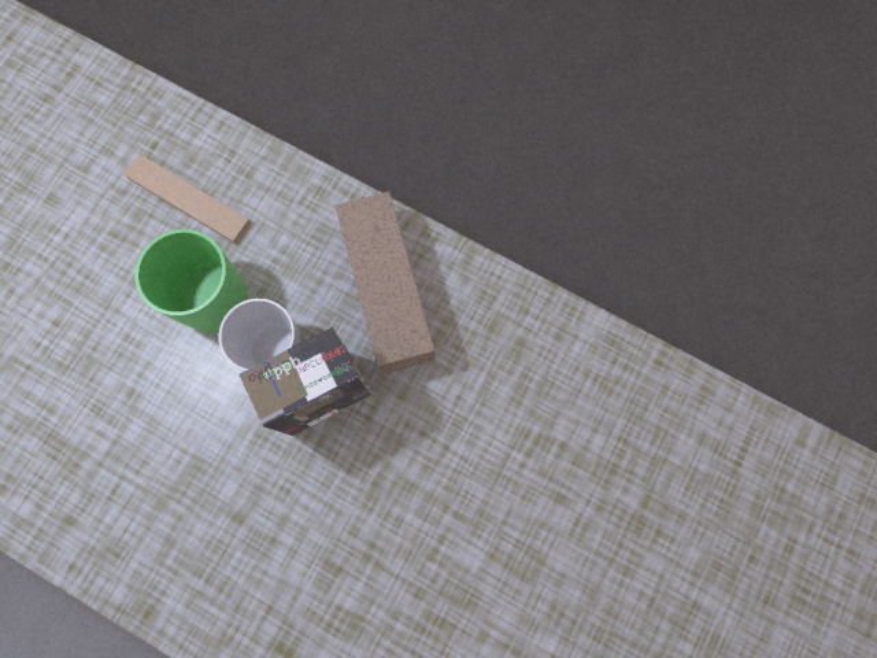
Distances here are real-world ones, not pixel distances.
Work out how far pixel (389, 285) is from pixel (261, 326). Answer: about 144 mm
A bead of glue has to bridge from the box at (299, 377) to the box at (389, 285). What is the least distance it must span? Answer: about 19 mm
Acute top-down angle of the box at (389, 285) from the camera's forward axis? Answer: about 18 deg
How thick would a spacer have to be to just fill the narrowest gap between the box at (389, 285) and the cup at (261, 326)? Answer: about 65 mm
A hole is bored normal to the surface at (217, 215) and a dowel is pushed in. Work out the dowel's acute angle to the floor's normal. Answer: about 0 deg
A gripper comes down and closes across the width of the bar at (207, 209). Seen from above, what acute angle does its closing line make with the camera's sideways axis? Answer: about 60 deg
